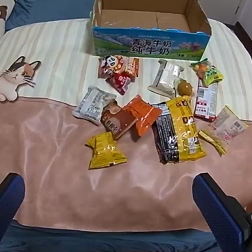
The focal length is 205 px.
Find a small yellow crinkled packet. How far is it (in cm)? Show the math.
Position in the image: (106, 151)
Endpoints: (99, 133), (108, 166)
Apparent size = √((108 − 99)² + (166 − 133)²) = 34 px
Real size ≈ 7.9 cm
Distance = focal length × real size ÷ apparent size = 205 × 7.9 ÷ 34 = 47.6 cm
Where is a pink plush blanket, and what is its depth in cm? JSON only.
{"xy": [46, 154], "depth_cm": 45.9}
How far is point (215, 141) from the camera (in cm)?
45.6
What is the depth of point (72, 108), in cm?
50.7
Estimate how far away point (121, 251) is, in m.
0.621
